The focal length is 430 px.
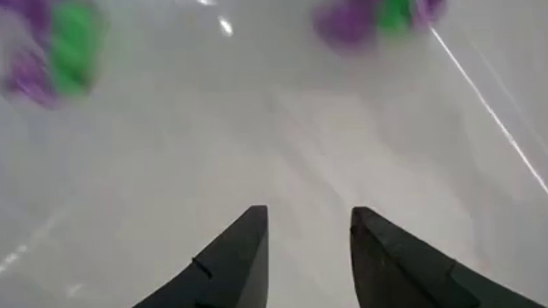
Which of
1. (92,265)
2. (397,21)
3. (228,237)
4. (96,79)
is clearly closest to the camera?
(228,237)

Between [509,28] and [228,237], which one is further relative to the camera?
[509,28]

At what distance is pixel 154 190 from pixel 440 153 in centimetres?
12.5

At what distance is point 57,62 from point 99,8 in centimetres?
2.6

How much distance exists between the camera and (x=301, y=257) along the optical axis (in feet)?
0.668

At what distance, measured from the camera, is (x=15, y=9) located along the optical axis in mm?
158

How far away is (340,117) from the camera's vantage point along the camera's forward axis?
175 millimetres

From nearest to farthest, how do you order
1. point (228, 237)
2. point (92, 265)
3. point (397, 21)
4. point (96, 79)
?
point (228, 237), point (397, 21), point (96, 79), point (92, 265)

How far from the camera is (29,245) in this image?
205 mm

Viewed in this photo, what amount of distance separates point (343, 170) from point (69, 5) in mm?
124

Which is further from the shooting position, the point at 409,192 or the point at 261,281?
the point at 409,192

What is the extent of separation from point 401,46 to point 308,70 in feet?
0.119

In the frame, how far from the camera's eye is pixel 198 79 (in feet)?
0.558

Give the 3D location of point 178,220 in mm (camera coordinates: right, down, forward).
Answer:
(-44, 31, 197)

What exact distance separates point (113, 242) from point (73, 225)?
2.0cm

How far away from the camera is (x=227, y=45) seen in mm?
164

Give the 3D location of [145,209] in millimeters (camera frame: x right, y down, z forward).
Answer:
(-58, 25, 195)

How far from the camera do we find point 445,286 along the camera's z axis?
6.7 cm

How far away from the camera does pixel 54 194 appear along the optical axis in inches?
7.60

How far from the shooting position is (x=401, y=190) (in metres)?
0.188

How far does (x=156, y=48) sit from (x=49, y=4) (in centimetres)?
4.0

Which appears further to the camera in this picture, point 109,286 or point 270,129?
point 109,286

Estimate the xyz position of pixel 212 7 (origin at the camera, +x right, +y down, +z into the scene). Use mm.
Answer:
(-23, -54, 159)
